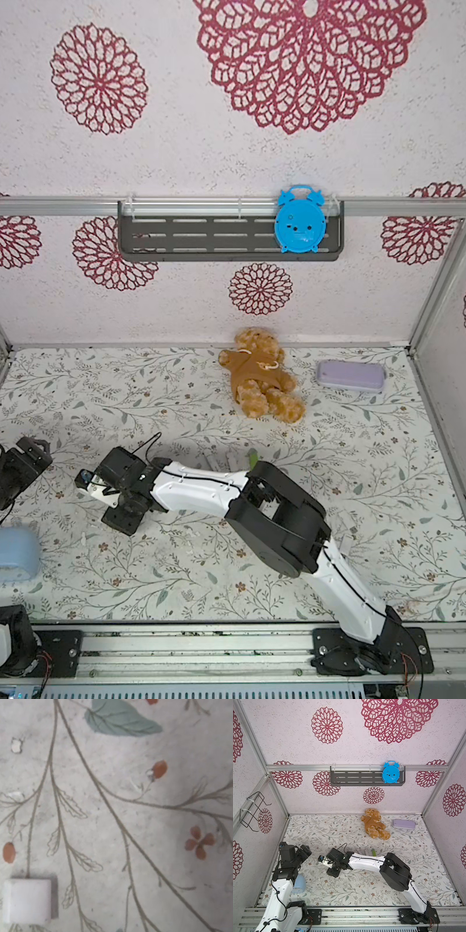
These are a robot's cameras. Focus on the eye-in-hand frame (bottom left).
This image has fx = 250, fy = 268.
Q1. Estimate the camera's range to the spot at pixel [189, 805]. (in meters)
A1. Approx. 0.113 meters.

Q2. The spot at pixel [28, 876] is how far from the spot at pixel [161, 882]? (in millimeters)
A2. Approx. 56 millimeters.

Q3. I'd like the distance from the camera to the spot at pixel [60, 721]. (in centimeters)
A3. Approx. 10.8 centimeters.

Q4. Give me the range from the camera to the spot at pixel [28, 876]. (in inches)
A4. Approx. 3.8 inches.

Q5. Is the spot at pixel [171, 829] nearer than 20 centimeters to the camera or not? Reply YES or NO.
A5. YES.

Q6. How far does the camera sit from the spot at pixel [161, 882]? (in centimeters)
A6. Approx. 10.6 centimeters.

